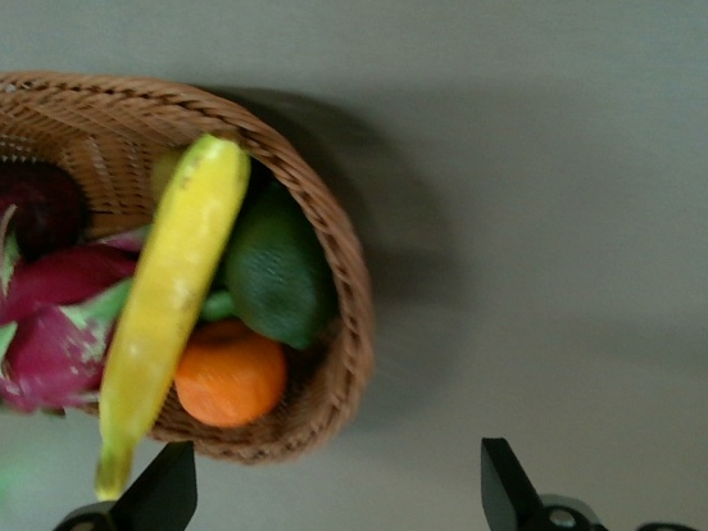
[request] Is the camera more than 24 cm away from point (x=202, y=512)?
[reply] yes
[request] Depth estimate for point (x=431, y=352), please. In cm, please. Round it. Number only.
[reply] 32
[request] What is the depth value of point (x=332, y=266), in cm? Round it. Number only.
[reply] 25
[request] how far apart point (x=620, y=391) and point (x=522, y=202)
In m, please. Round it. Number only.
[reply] 0.13
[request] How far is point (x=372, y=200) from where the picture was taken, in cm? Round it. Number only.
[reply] 31
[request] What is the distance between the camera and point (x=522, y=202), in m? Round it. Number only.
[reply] 0.27
